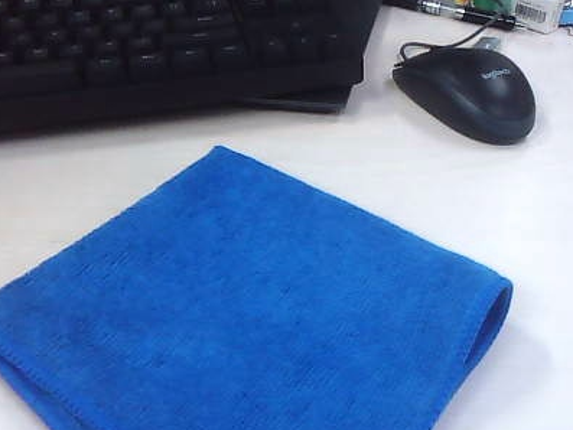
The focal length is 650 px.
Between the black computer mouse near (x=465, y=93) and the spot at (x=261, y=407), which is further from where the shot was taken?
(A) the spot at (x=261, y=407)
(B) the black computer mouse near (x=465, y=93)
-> (B) the black computer mouse near (x=465, y=93)
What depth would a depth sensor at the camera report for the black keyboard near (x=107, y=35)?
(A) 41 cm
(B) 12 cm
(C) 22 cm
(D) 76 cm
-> (A) 41 cm
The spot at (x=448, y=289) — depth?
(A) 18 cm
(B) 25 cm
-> (B) 25 cm
